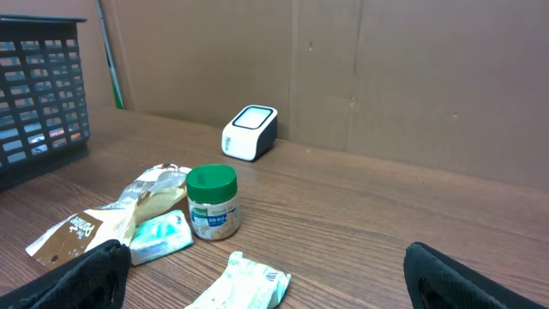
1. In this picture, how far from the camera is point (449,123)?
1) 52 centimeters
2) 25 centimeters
1)
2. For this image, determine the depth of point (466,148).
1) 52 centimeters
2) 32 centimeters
1)
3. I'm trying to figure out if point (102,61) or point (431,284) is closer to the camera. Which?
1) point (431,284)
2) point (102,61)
1)
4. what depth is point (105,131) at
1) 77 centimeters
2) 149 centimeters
1)
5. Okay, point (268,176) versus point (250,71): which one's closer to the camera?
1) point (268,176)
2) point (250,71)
1)
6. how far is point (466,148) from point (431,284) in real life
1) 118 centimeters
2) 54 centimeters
2)
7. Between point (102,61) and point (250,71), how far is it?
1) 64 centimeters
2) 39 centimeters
1)
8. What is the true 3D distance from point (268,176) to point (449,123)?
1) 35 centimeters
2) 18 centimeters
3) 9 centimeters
1)
